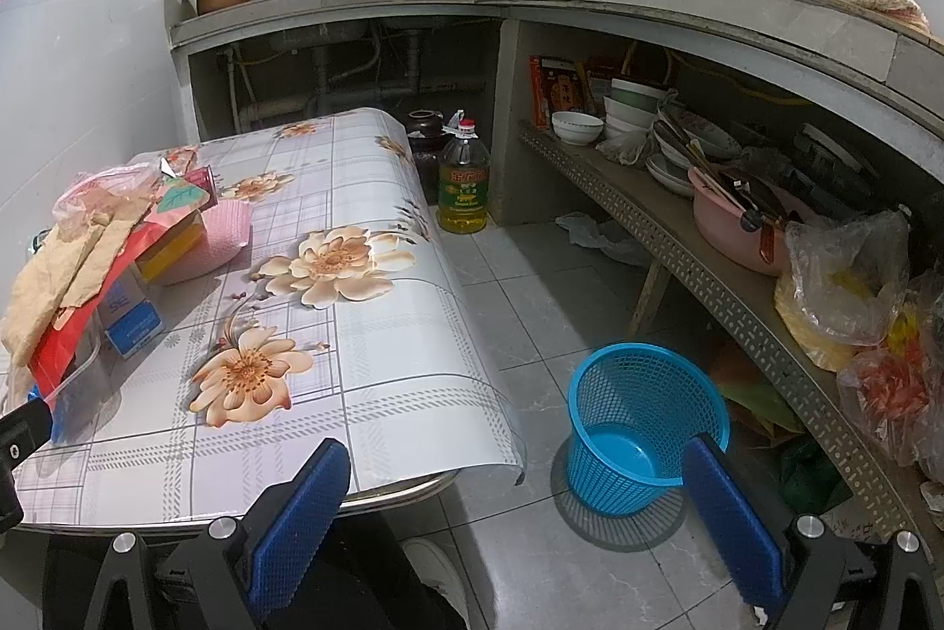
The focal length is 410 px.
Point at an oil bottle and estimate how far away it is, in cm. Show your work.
Position in the image: (463, 182)
Endpoints: (438, 172), (489, 174)
Apparent span = √((489 − 438)² + (174 − 172)²) = 51 px
Real span ≈ 14.9 cm
Depth = focal length × real span ÷ apparent span = 410 × 14.9 ÷ 51 = 119.8 cm
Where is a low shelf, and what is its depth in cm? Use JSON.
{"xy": [718, 289], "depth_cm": 55.2}
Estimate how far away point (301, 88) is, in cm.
125.0
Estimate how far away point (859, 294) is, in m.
0.375
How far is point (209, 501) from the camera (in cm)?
15.5
